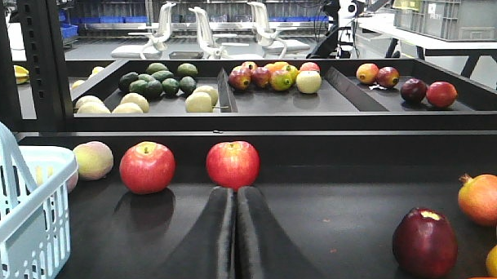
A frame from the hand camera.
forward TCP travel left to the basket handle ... 0.257 m
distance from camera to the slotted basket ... 0.433 m
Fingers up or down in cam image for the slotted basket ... down
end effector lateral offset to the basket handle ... left 0.215 m
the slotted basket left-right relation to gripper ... left
